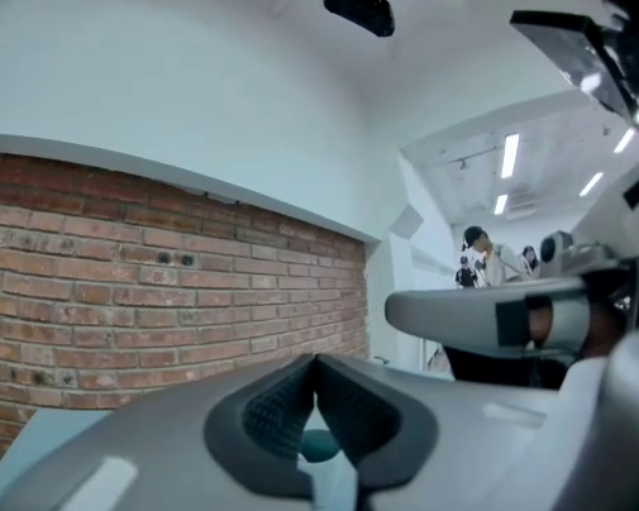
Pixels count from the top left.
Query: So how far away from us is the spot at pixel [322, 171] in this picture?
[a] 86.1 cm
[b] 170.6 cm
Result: a
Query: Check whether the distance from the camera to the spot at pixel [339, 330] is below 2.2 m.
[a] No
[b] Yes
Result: b
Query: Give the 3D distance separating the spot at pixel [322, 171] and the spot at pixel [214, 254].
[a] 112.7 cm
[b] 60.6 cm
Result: b
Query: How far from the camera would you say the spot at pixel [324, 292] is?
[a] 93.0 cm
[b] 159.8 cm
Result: a
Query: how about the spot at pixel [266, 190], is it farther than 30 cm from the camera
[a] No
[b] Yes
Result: b
